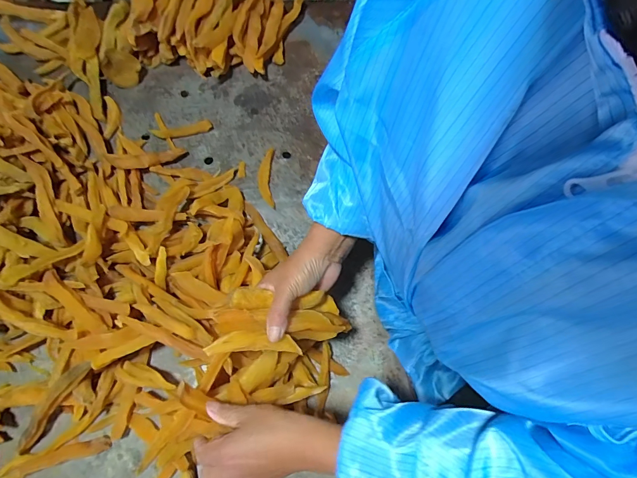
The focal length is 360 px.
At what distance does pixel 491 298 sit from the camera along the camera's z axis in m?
0.204

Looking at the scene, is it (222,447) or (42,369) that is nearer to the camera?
(222,447)

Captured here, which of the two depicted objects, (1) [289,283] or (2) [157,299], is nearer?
(1) [289,283]

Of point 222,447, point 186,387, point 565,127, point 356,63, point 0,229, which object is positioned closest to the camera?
point 565,127

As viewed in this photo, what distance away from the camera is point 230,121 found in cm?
62.3

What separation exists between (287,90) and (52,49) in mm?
410

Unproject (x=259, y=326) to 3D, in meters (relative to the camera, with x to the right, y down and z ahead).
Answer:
(-0.063, 0.093, 0.378)

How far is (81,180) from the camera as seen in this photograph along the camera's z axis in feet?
1.819

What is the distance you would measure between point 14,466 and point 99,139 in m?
0.462

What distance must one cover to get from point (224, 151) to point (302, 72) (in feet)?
0.716

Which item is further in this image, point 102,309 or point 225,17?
point 225,17

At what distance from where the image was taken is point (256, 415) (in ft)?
1.155

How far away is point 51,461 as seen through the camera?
0.450 meters

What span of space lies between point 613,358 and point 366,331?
379 millimetres

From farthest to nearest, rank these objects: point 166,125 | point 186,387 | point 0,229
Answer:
point 166,125 → point 0,229 → point 186,387

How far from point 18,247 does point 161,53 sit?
39.0 centimetres

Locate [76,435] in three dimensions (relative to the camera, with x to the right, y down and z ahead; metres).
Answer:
(-0.317, 0.257, 0.466)

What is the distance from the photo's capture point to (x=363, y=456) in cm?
28.3

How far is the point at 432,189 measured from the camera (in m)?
0.231

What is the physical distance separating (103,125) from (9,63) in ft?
0.714

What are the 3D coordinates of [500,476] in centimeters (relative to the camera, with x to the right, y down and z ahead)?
(12.2, 15.9, 23.8)

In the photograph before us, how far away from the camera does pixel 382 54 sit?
0.778ft

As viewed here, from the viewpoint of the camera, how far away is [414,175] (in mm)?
238
